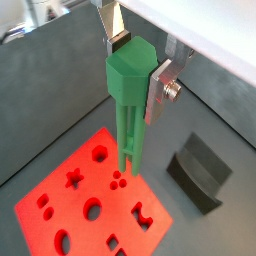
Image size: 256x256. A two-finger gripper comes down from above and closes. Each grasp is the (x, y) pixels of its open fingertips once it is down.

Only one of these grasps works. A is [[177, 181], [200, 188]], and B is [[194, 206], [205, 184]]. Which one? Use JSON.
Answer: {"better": "B", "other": "slips"}

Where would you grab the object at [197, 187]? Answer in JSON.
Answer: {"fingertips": [[181, 195], [194, 175]]}

